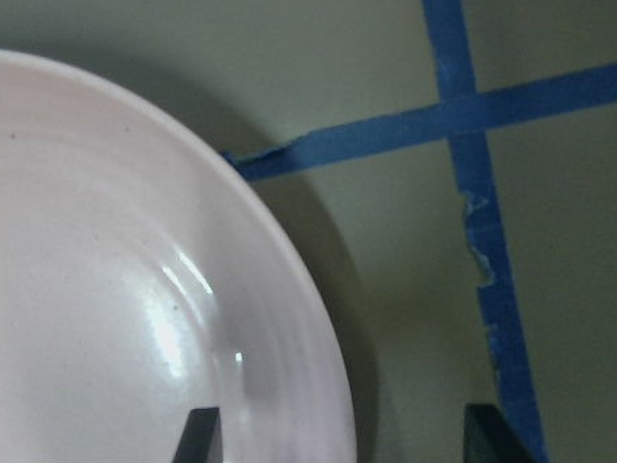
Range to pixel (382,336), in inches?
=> 7.3 inches from the camera.
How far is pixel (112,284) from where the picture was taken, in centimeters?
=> Looks like 19.0 centimeters.
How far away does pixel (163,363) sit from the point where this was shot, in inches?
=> The depth is 7.6 inches.
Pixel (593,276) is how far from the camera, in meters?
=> The depth is 0.177 meters.
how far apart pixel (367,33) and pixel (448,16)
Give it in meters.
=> Just about 0.022 meters.
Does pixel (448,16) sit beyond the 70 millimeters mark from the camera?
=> yes
